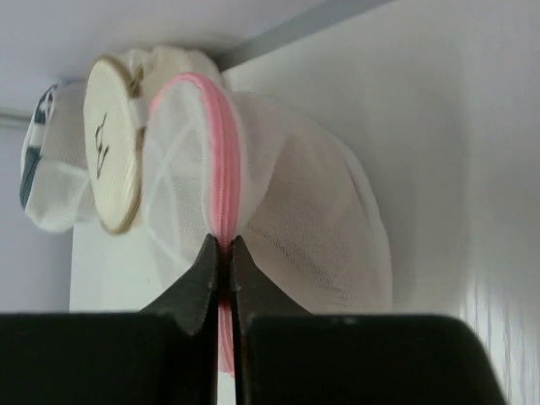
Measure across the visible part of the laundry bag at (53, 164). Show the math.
Physical size ~ 16.7 cm
Edge pixels: (47, 90), (59, 230)
Apparent size = sqrt((59 - 47)**2 + (230 - 90)**2) = 141 px
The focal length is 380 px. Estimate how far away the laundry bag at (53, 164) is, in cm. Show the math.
Depth = focal length * physical size / apparent size = 380 * 16.7 / 141 = 45.0 cm
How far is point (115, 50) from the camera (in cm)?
35.7
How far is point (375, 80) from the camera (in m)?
0.211
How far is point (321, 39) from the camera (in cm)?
24.5
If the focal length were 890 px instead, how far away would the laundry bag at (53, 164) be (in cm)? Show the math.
Depth = focal length * physical size / apparent size = 890 * 16.7 / 141 = 105.4 cm
